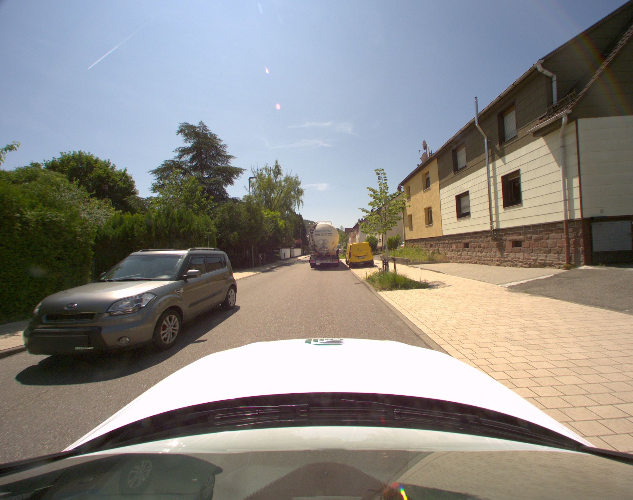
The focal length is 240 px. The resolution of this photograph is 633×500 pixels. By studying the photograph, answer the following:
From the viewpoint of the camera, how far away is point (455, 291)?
7255mm

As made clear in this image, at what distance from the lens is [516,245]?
10.4 metres

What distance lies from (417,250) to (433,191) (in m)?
4.60

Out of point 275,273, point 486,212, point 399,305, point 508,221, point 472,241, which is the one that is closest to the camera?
point 399,305

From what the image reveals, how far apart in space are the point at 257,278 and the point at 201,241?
142 inches

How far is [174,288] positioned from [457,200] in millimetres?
15594

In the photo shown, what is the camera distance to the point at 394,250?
809 inches

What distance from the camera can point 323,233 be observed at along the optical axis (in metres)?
18.5

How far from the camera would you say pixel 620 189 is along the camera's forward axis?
7.49 m

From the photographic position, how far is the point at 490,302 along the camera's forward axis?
5755 mm

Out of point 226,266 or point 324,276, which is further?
point 324,276

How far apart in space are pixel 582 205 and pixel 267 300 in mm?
10289

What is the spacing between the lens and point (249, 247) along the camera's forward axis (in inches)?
828

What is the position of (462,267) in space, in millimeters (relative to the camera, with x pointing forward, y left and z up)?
(12058, -7219, -954)

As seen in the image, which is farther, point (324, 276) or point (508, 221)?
point (324, 276)

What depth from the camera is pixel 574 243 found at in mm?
7815

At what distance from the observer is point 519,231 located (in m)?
10.1

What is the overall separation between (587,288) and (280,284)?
385 inches

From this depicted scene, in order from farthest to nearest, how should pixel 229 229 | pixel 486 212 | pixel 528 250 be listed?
pixel 229 229
pixel 486 212
pixel 528 250

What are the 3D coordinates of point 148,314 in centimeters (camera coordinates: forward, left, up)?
(367, 267, -101)

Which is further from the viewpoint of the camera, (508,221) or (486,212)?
(486,212)

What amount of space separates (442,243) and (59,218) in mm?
18821

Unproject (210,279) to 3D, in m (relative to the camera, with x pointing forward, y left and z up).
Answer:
(5.29, 2.46, -0.67)
